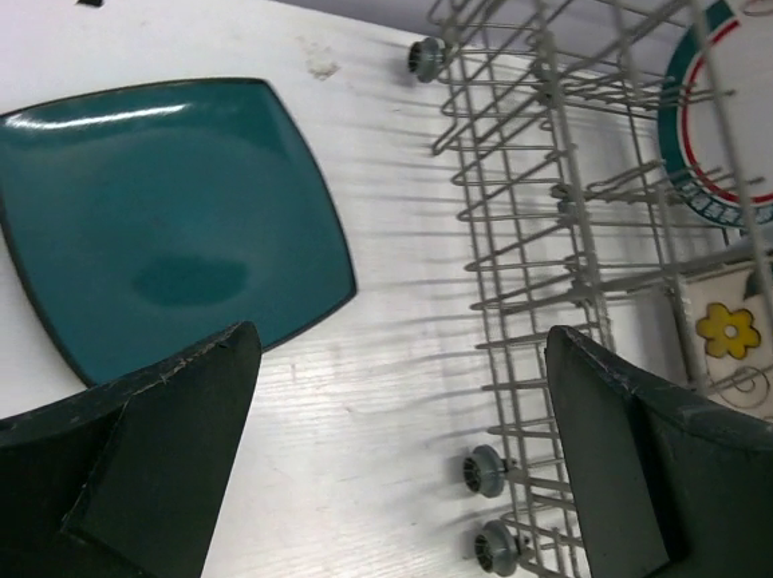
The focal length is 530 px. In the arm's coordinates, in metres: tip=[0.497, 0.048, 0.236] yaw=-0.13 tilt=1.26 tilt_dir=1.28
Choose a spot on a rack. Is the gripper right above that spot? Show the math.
Rack: pixel (549, 210)
Going straight down, the gripper lands at: (255, 401)
Error right in the image ≈ 0.223 m
Error up in the image ≈ 0.170 m
Image right, in the arm's axes = (cos(yaw), sin(yaw)) = (cos(-0.13), sin(-0.13)) = (0.992, -0.130)
Image up, in the arm's axes = (-sin(yaw), cos(yaw)) = (0.130, 0.992)
Move = error right · image right + error up · image up = 0.223 · (0.992, -0.130) + 0.170 · (0.130, 0.992) = (0.243, 0.140) m
Target = tip + move = (0.497, 0.048) + (0.243, 0.140) = (0.740, 0.188) m
Distance to move = √(0.243² + 0.140²) = 0.280 m
Lined up (within 0.02 m)? 0.280 ≥ 0.02, so no
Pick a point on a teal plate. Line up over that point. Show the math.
Teal plate: pixel (168, 217)
Going straight down, the gripper lands at: (255, 401)
Error right in the image ≈ -0.068 m
Error up in the image ≈ 0.107 m
Image right, in the arm's axes = (cos(yaw), sin(yaw)) = (cos(-0.13), sin(-0.13)) = (0.992, -0.130)
Image up, in the arm's axes = (-sin(yaw), cos(yaw)) = (0.130, 0.992)
Move = error right · image right + error up · image up = -0.068 · (0.992, -0.130) + 0.107 · (0.130, 0.992) = (-0.054, 0.115) m
Target = tip + move = (0.497, 0.048) + (-0.054, 0.115) = (0.443, 0.163) m
Distance to move = √((-0.054)² + 0.115²) = 0.127 m
Already lined up (within 0.02 m)? 0.127 ≥ 0.02, so no
